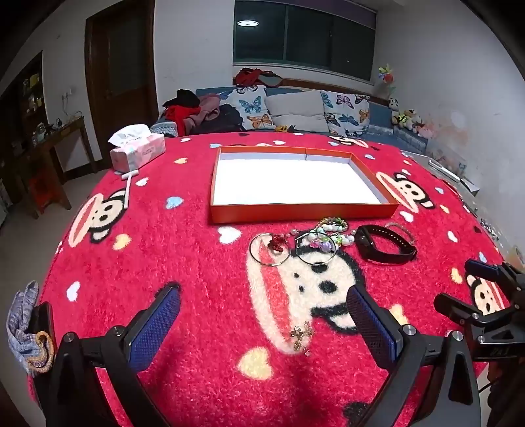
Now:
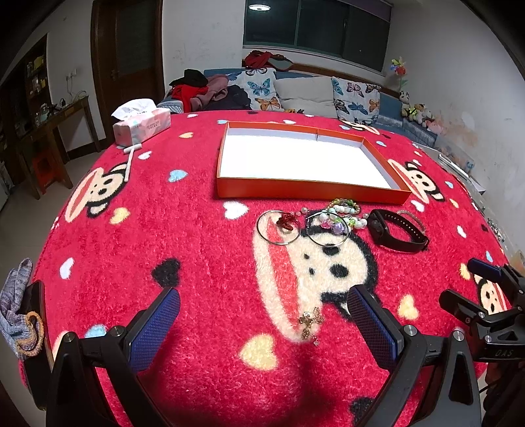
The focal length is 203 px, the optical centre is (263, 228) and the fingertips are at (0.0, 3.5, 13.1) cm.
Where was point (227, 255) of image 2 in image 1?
[223, 277]
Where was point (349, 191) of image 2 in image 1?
[337, 209]
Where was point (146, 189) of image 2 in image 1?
[145, 216]
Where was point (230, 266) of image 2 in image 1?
[226, 288]
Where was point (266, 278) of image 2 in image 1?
[259, 297]
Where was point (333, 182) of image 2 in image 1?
[321, 203]
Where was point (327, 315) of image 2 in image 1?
[317, 328]
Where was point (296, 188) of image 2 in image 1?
[285, 211]
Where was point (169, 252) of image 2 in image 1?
[170, 276]
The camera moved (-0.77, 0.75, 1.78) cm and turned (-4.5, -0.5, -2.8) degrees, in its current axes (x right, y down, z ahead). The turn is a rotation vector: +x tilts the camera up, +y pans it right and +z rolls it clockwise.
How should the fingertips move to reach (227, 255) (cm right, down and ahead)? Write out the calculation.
Same point in image 1: (223, 277)
Lens distortion: small
Without the rotation = (223, 277) rotated by (4.5, 0.5, 2.8) degrees = (224, 258)
Parallax in x = 224 − 227 = -3 px, too small to triangulate
Depth ≈ 19.5 cm
Right of the camera = (x − centre x) × depth ÷ focal length = (227 − 263) × 19.5 ÷ 203 = -3.5 cm
Down from the camera = (y − centre y) × depth ÷ focal length = (255 − 228) × 19.5 ÷ 203 = 2.6 cm
Offset = (right, down, depth) − fingertips = (-3.5, 2.6, 19.5) − (0.0, 3.5, 13.1) = (-3.5, -0.9, 6.4) cm
Between the fingers? no
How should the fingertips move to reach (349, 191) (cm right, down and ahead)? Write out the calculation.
Same point in image 1: (337, 209)
Lens distortion: small
Without the rotation = (337, 209) rotated by (4.5, 0.5, 2.8) degrees = (341, 196)
Parallax in x = 341 − 349 = -8 px, too small to triangulate
Depth ≈ 25.2 cm
Right of the camera ≈ 11.7 cm
Down from the camera ≈ -5.1 cm
Offset = (right, down, depth) − fingertips = (11.7, -5.1, 25.2) − (0.0, 3.5, 13.1) = (11.7, -8.6, 12.1) cm
Between the fingers? no
